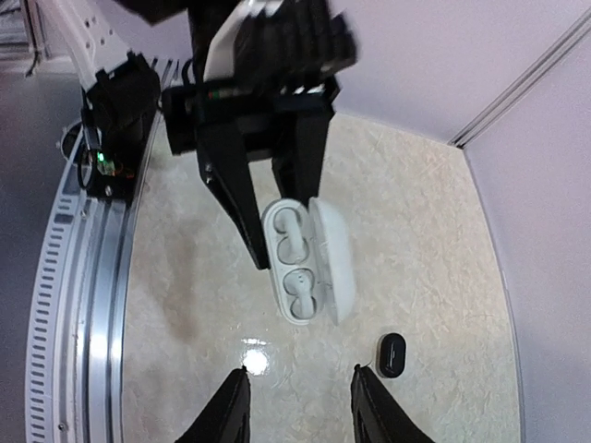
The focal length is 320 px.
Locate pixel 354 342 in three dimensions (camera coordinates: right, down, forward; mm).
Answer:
(80, 173, 416)

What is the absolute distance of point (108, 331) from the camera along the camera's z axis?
0.313 meters

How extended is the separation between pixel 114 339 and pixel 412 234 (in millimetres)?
494

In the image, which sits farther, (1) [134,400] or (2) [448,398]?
(2) [448,398]

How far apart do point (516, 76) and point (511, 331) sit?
57.6 cm

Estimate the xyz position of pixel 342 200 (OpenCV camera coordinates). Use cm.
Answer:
(7.4, -3.2, 51.6)

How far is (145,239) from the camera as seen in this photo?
14.89 inches

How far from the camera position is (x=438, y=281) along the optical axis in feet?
1.693

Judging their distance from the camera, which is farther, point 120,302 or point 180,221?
point 180,221

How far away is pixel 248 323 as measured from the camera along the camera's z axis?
0.380m

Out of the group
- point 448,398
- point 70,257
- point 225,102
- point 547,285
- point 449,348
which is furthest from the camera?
point 547,285

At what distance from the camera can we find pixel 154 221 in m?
0.393

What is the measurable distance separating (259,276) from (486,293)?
0.461 m

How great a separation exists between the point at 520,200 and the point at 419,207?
0.877ft

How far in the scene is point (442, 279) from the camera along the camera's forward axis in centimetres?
52.2

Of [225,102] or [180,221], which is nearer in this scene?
[225,102]

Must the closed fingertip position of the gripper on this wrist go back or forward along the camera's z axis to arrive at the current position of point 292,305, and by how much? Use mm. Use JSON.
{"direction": "forward", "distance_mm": 61}

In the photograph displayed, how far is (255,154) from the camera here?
7.95 inches

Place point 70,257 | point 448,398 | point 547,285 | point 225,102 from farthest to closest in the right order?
point 547,285
point 448,398
point 70,257
point 225,102

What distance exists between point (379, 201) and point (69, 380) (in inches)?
21.44

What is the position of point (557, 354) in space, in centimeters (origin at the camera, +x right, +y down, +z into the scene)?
(52.2, 27.0, 44.1)

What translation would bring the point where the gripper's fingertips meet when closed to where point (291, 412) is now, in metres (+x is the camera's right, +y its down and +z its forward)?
(-0.008, 0.189, 0.253)

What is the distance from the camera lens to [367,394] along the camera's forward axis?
7.3 cm

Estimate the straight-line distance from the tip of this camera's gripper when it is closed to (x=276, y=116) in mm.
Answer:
127

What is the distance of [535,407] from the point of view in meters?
0.451

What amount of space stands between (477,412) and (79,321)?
0.638m

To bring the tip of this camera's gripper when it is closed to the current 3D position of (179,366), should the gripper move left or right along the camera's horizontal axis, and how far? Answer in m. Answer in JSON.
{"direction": "left", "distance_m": 0.140}
